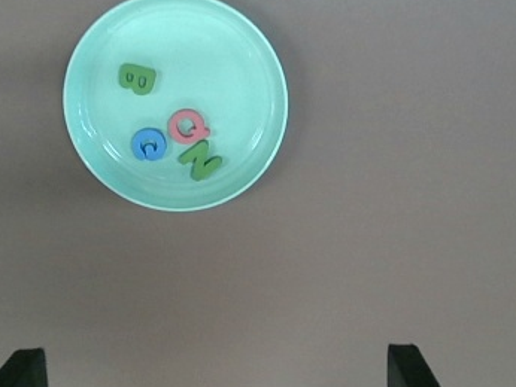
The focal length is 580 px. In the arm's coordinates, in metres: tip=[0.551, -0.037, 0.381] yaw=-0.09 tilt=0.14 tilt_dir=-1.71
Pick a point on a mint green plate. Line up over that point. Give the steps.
Mint green plate: pixel (216, 69)
Spot straight below the gripper: (241, 107)
Error right in the picture ≈ -0.022 m
Error up in the picture ≈ 0.035 m
Picture right, in the arm's axes = (cos(yaw), sin(yaw)) = (cos(-0.09), sin(-0.09)) = (0.996, -0.090)
Picture up, in the arm's axes = (-sin(yaw), cos(yaw)) = (0.090, 0.996)
Move = error right * picture right + error up * picture up = -0.022 * (0.996, -0.090) + 0.035 * (0.090, 0.996) = (-0.019, 0.037) m
New position = tip + move = (0.551, -0.037) + (-0.019, 0.037) = (0.532, 0.000) m
Length of the move = sqrt((-0.019)^2 + 0.037^2) = 0.042 m
Lined up before the move (within 0.02 m)? 0.042 >= 0.02, so no
